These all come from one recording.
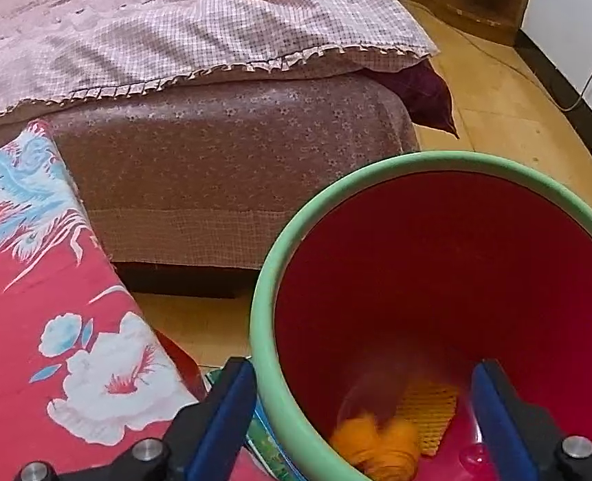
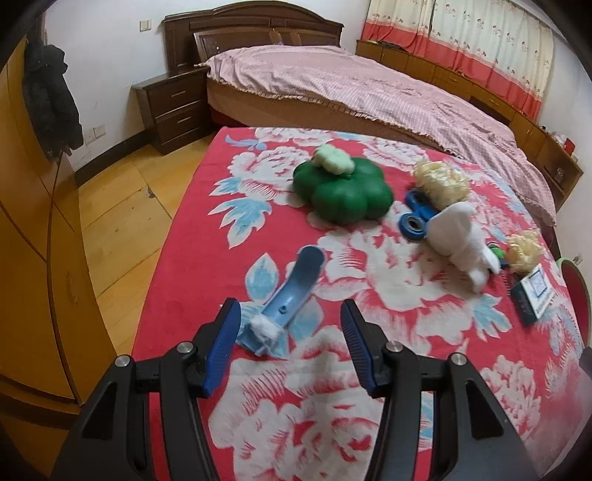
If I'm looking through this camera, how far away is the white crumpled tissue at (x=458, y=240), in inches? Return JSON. {"estimate_in": 5.7}
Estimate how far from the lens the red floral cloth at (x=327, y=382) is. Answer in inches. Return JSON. {"estimate_in": 4.6}
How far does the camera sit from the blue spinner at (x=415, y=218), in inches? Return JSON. {"estimate_in": 7.7}
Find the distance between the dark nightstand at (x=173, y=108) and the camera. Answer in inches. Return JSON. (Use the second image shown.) {"estimate_in": 42.4}
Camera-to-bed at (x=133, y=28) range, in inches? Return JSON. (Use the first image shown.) {"estimate_in": 21.9}
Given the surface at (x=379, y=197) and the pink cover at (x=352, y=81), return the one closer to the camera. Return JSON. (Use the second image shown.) {"estimate": "surface at (x=379, y=197)"}
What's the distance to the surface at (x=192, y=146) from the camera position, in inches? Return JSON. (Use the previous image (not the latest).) {"estimate_in": 22.1}
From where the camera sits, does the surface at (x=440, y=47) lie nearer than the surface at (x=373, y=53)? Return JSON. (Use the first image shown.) {"estimate": false}
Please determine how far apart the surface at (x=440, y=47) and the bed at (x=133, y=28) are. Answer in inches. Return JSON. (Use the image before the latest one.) {"estimate_in": 64.2}
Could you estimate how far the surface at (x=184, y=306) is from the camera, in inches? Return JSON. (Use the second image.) {"estimate_in": 5.5}
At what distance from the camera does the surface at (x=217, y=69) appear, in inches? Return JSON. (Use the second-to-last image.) {"estimate_in": 20.1}
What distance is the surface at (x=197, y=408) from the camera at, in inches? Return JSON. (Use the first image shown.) {"estimate_in": 3.7}
